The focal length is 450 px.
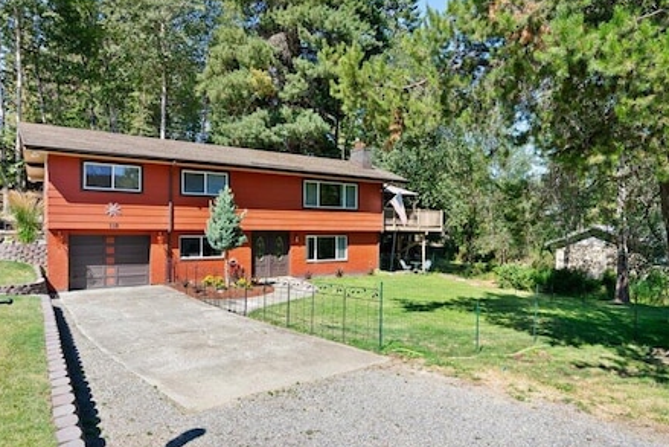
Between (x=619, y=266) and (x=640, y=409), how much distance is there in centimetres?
1483

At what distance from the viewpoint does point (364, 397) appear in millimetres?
6113

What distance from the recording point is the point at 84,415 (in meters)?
5.18

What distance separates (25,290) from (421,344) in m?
10.8

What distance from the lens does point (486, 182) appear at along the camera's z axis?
85.3 ft

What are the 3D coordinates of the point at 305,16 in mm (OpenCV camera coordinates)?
(-1617, -11592, 25632)

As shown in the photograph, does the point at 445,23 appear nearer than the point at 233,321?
Yes

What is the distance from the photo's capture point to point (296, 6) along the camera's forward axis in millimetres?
25895

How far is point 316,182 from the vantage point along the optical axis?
67.3 feet

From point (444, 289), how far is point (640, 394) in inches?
490

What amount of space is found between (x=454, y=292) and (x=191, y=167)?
453 inches

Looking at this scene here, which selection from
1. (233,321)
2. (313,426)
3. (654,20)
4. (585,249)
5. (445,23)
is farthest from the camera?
(585,249)

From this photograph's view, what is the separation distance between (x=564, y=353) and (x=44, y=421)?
9022 mm

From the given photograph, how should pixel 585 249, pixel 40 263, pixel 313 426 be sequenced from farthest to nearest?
pixel 585 249, pixel 40 263, pixel 313 426

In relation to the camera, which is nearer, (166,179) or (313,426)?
(313,426)

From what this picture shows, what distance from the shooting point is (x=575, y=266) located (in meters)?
25.9

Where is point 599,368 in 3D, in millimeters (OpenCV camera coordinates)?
(4840, 2644, 8228)

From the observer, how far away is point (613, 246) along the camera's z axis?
74.5 feet

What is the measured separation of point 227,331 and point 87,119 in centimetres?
2942

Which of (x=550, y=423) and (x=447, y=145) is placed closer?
(x=550, y=423)

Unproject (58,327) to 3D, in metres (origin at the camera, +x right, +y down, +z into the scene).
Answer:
(-5.75, 2.16, 9.40)

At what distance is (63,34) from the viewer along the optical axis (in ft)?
85.1

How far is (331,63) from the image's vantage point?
10.1 metres
